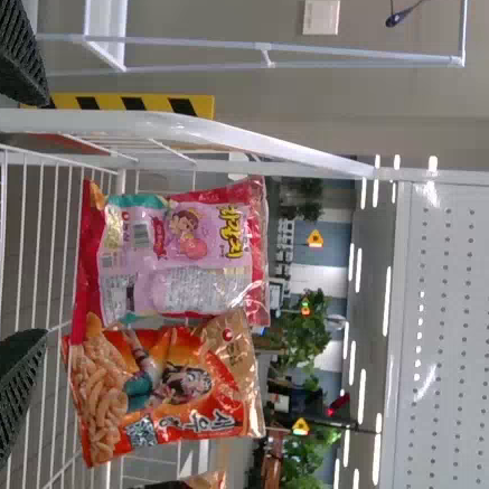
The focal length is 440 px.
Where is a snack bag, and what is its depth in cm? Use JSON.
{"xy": [163, 385], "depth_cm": 48.1}
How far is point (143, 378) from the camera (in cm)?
48.5
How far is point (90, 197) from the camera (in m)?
0.461
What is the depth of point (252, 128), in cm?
164.5
